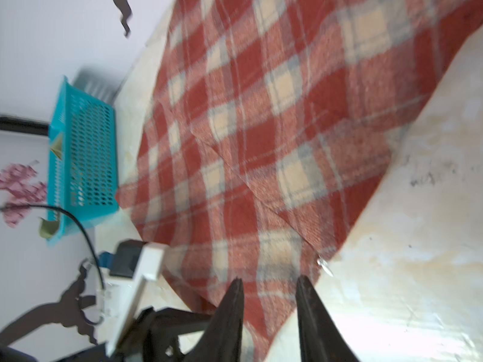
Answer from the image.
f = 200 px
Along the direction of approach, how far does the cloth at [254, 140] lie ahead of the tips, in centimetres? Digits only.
16.6
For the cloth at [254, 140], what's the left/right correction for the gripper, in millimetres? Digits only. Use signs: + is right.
-22
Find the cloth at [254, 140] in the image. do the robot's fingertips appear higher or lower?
lower
